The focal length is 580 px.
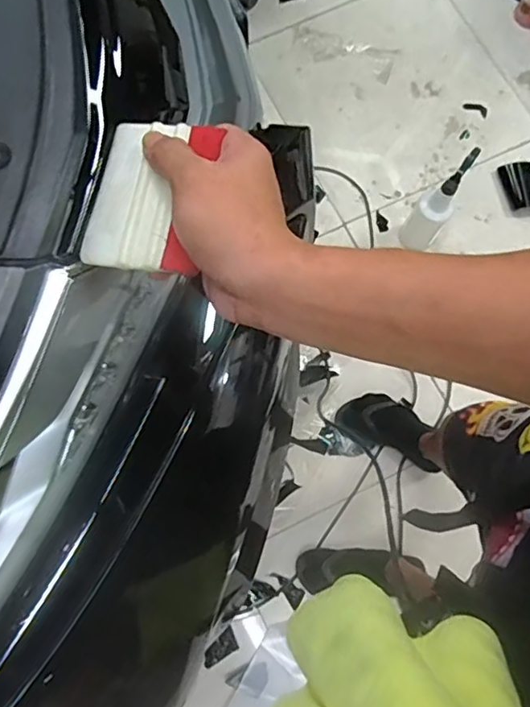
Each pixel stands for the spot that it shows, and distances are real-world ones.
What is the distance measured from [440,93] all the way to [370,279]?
1532 mm

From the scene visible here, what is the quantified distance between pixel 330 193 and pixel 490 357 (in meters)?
1.287

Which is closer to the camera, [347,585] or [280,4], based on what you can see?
[347,585]

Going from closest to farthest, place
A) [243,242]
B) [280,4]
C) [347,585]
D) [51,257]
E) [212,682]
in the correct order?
[243,242], [51,257], [347,585], [212,682], [280,4]

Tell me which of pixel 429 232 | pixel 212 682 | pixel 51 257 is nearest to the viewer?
pixel 51 257

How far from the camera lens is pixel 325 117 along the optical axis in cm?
157.0

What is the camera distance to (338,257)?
0.302 m

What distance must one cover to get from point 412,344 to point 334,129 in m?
1.388

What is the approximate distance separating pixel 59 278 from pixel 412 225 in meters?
1.270

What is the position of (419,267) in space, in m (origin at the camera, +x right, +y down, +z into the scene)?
(0.077, -0.043, 0.294)

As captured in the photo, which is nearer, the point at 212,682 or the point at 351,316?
the point at 351,316

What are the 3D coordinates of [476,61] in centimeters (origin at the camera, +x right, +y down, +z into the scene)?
(58.3, -80.6, 163.9)

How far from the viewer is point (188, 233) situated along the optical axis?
304mm

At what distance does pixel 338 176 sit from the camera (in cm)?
151.3

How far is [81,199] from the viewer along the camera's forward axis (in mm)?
346

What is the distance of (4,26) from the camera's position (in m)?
0.365

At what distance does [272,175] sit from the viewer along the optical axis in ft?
1.095

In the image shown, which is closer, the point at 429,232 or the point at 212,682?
the point at 212,682

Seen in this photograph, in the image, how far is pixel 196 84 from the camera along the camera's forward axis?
45.2 centimetres

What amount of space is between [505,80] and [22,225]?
65.49 inches

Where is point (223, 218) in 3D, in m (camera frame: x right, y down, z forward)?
(-0.022, -0.070, 0.299)

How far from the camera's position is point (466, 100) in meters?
1.601

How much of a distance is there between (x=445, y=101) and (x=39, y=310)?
5.125ft
